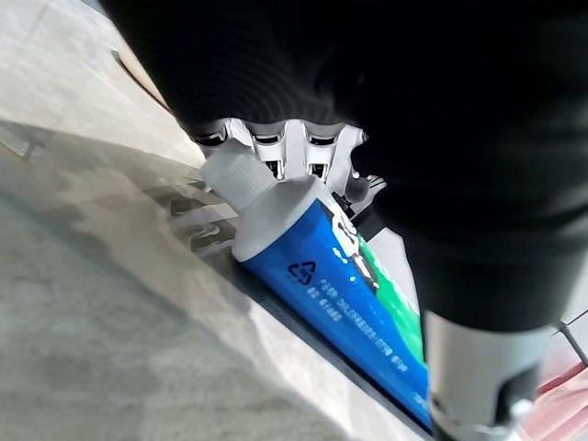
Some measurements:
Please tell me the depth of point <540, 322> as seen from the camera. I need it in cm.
Roughly 6.7 centimetres.

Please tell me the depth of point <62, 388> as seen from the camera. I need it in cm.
Roughly 6.4 centimetres.

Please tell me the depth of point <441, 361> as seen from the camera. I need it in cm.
Roughly 8.6 centimetres.

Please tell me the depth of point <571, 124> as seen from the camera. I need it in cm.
Roughly 4.7 centimetres.

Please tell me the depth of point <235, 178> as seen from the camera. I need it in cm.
Roughly 12.5 centimetres.

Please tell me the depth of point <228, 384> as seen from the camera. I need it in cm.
Roughly 9.9 centimetres.

